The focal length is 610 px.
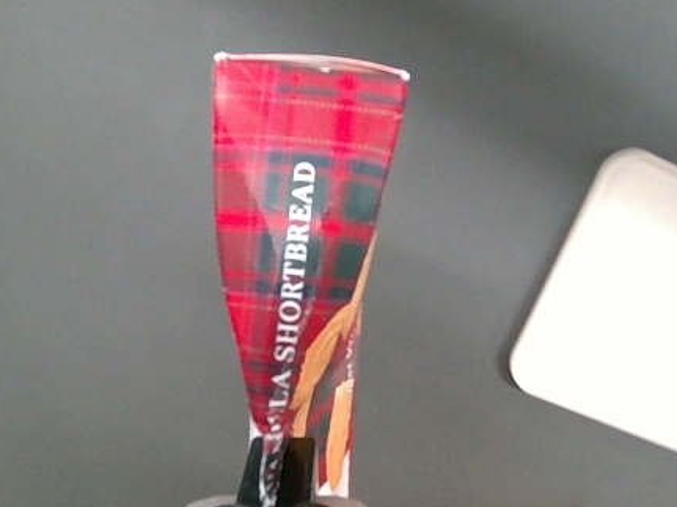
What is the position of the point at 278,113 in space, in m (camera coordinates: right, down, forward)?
(-0.013, -0.029, 0.129)

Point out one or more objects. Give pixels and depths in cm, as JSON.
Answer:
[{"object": "red cookie box", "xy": [302, 215], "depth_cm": 13.0}, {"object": "tray", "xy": [673, 319], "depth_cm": 64.0}]

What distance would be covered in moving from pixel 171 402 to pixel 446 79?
1.357 ft

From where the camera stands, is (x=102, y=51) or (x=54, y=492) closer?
(x=102, y=51)

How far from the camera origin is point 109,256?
573mm

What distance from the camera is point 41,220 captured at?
56.1 cm

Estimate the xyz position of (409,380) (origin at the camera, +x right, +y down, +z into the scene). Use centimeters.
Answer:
(7.2, 13.1, 62.6)

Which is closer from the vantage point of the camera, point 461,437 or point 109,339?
point 109,339

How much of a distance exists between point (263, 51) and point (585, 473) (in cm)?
55.5

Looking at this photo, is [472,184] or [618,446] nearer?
[472,184]

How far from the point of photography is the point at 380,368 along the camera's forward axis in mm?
620

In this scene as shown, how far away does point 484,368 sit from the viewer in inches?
24.85

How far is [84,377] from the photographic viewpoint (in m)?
0.592

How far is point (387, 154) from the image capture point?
12.9 cm

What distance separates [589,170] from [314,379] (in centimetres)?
54.2

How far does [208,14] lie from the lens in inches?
21.41

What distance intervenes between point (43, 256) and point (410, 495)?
0.448 m

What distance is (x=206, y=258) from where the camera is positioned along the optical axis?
583 mm
